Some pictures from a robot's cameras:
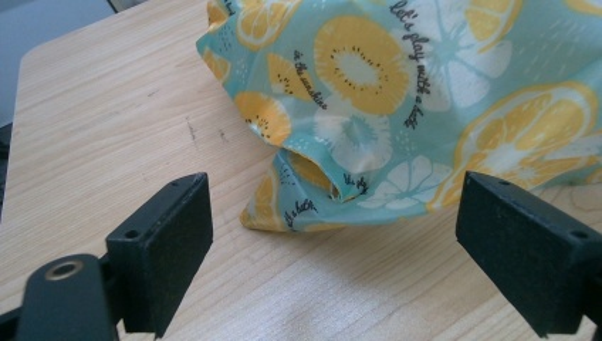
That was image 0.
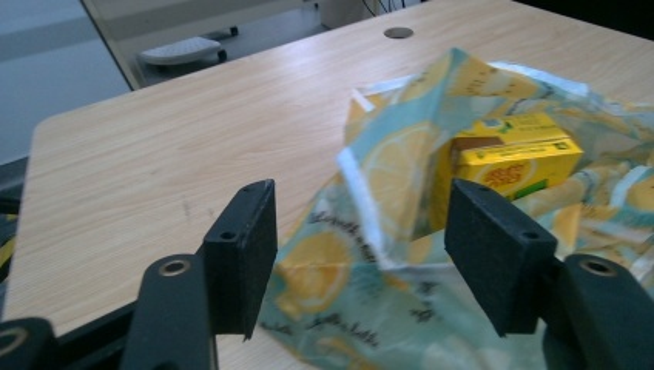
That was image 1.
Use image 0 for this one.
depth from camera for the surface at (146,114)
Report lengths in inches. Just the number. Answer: 10.4
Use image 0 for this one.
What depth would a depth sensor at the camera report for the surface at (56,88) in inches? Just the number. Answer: 12.4
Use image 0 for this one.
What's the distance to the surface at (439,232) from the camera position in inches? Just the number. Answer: 6.4
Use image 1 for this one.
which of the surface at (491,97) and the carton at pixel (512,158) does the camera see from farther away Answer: surface at (491,97)
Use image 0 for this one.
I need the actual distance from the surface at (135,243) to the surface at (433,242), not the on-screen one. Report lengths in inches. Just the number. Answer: 5.7
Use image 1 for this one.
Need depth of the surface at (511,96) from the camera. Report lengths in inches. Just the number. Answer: 8.2
